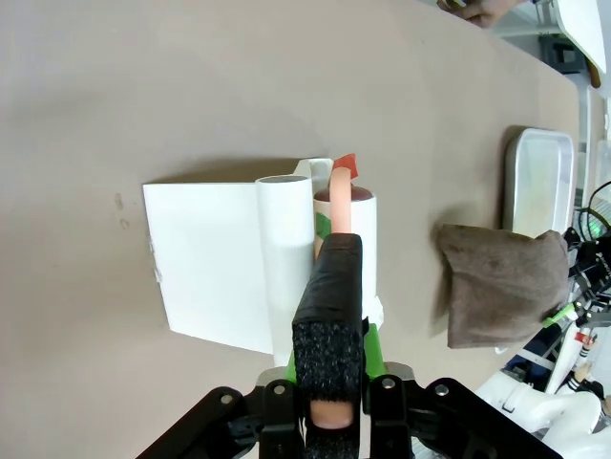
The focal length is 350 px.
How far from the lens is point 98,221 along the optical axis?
190mm

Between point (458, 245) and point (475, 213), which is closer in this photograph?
point (458, 245)

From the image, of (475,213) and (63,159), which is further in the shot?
(475,213)

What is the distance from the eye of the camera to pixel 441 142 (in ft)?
1.103

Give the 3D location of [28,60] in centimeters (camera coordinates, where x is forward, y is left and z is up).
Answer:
(14.1, 16.6, 10.4)

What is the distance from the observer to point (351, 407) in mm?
94

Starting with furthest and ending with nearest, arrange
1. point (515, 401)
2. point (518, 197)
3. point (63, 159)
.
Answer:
1. point (515, 401)
2. point (518, 197)
3. point (63, 159)

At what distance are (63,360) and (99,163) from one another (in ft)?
0.454

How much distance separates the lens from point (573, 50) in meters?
2.083

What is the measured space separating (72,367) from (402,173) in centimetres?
32.1

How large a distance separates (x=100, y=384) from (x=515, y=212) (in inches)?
19.48

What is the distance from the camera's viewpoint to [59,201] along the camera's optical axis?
0.570 feet

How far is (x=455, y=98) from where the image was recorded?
1.104 feet

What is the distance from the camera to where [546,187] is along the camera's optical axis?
520mm

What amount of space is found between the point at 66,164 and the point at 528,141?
1.863 ft

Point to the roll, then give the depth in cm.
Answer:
[277, 257], 15.8 cm

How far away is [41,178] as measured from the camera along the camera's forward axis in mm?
164

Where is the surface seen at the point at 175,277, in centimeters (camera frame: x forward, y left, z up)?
(20.9, 8.2, -2.7)
